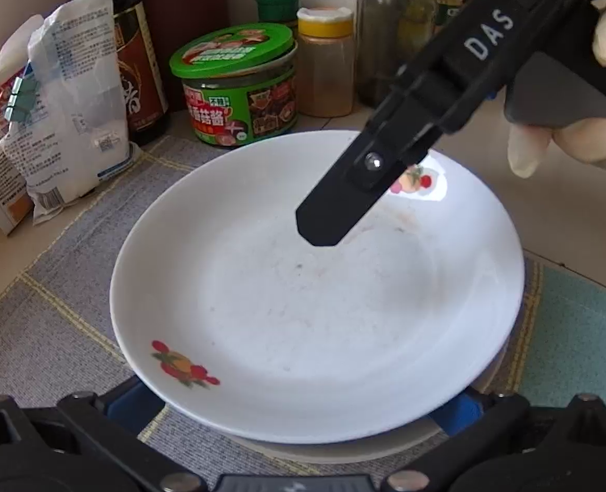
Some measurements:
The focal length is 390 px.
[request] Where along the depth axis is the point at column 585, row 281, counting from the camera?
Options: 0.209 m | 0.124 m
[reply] 0.209 m
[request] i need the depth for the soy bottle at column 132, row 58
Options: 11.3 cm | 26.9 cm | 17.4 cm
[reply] 26.9 cm
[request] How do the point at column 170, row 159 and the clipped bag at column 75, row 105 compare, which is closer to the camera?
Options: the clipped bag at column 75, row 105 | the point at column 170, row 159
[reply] the clipped bag at column 75, row 105
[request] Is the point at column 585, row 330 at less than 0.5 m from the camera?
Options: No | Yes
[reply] Yes
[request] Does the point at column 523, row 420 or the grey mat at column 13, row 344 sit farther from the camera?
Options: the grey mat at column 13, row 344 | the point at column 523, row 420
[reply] the grey mat at column 13, row 344
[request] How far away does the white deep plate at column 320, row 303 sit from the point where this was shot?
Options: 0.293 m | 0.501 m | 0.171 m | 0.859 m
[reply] 0.171 m
